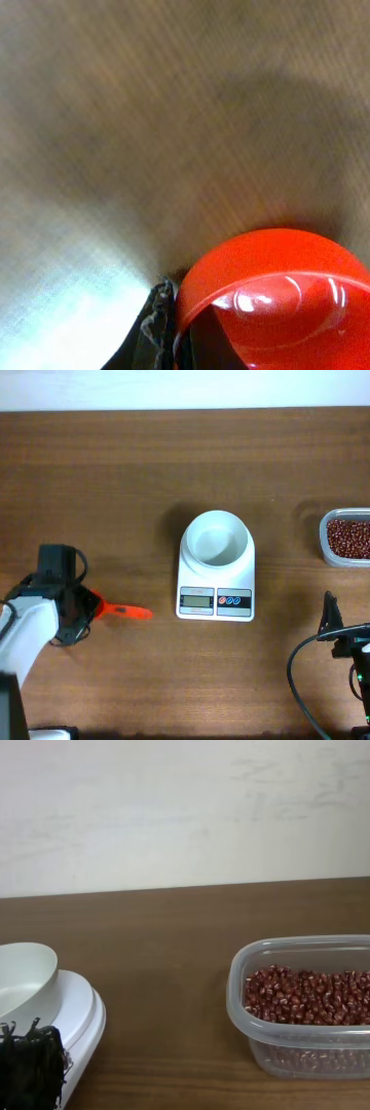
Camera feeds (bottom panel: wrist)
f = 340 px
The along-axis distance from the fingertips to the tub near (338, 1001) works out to 15.2 centimetres.
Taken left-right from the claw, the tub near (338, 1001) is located 9.1 centimetres right.
